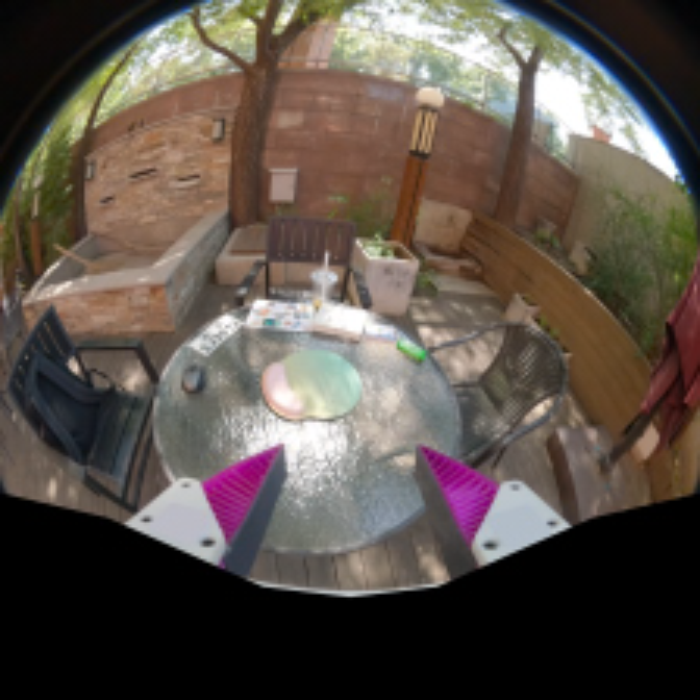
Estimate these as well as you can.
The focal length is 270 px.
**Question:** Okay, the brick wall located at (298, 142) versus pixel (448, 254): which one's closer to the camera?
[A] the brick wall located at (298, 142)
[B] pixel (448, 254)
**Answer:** A

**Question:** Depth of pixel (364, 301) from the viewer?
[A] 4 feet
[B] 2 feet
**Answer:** A

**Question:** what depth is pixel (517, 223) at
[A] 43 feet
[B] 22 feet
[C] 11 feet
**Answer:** C

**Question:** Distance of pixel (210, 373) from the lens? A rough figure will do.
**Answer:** 2 feet.

